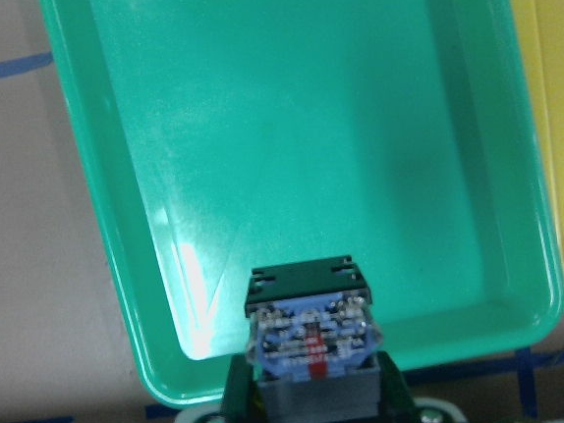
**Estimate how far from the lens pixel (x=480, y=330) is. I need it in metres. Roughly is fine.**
Depth: 0.26 m.

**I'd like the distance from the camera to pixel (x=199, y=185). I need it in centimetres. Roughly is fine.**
It's about 29 cm away.

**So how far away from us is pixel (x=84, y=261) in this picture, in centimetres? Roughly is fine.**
Close to 30 cm.

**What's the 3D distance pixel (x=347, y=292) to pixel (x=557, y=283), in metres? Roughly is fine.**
0.17 m or so.

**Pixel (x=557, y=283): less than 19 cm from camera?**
nope

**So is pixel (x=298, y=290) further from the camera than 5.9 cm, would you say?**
yep

